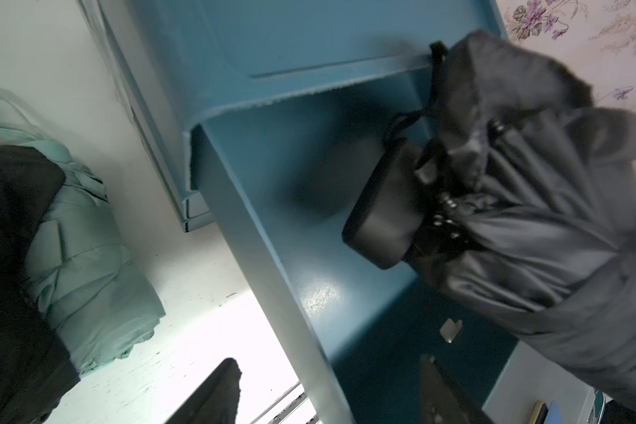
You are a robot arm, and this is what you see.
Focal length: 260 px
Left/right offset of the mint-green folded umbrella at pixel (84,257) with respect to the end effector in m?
left by 0.172
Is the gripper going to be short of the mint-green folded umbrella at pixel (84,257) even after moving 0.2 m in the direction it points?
no
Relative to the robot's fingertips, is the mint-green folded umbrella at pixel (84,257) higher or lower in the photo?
higher
